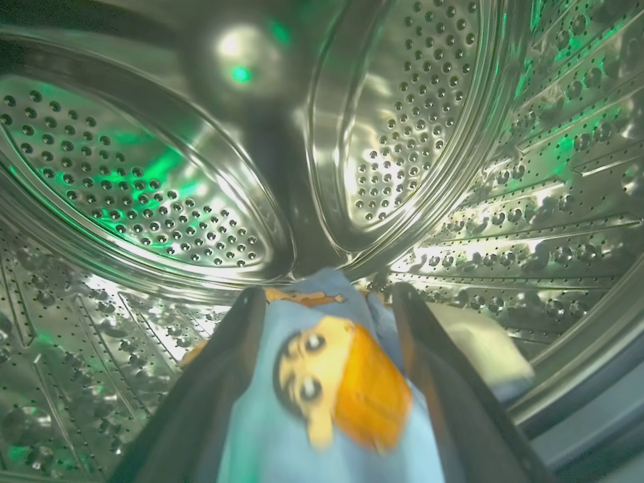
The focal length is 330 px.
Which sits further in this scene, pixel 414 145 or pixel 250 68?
pixel 414 145

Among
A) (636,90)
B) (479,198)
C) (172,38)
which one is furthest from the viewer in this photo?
(479,198)

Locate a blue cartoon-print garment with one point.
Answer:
(324, 388)

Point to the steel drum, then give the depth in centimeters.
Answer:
(143,187), 34.3 centimeters

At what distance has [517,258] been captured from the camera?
27.7 centimetres

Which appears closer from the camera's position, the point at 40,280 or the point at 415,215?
the point at 40,280

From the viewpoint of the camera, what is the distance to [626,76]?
0.697 feet

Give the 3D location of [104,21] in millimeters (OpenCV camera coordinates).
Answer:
(-169, -171, 262)

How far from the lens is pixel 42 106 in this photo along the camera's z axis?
294 mm

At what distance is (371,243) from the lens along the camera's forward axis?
41.5 cm

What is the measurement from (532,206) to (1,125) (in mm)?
472

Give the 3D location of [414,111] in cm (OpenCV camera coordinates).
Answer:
(9.8, -13.9, 35.5)

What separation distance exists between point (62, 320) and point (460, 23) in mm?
452

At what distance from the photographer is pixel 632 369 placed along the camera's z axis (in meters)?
0.113

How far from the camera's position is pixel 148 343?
31.0 centimetres

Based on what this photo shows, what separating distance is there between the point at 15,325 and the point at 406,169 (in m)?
0.386

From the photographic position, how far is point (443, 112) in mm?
359

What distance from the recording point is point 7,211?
0.990ft

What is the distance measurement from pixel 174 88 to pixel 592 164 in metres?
0.343
